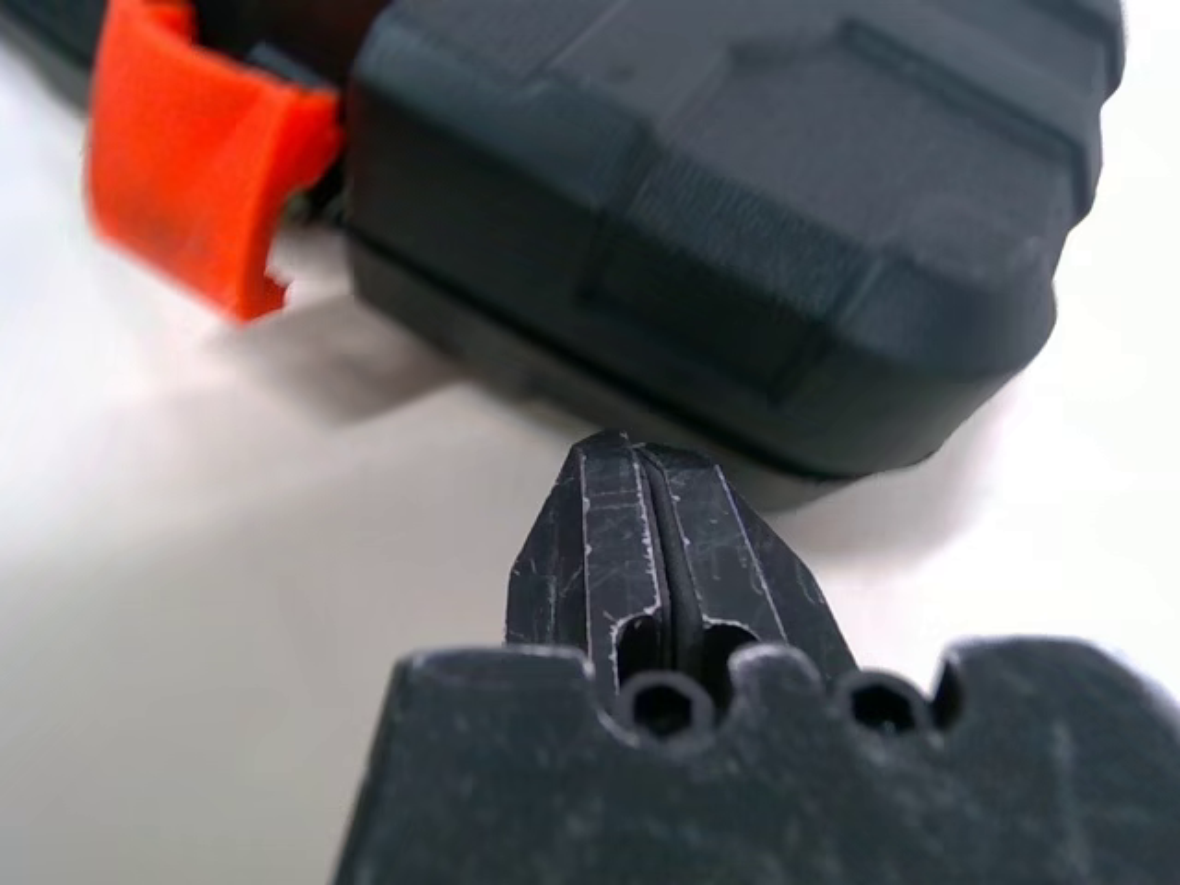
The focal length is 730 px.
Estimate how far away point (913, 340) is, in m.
0.088
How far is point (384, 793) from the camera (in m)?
0.043
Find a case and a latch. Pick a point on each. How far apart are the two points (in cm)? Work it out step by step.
Case: at (738, 203), depth ≈ 8.5 cm
Latch: at (194, 166), depth ≈ 9.5 cm
Difference across the image ≈ 7.0 cm
Depth difference = 9.5 - 8.5 = 1.0 cm
Distance = √(difference across the image² + depth difference²) = √(7.0² + 1.0²) = 7.1 cm
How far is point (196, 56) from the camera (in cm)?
8.9
